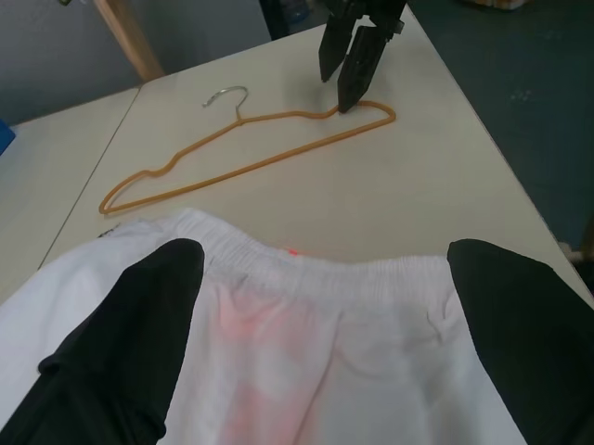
Depth estimate for the surface at 532,278, please. Report lengths in millimeters. Leave out the unit.
75
How far into the scene is the surface at 360,350, counting from the camera (millimeters)? Leave out the unit.
176
The surface at 274,251 is less than 100 mm from camera, true?
no
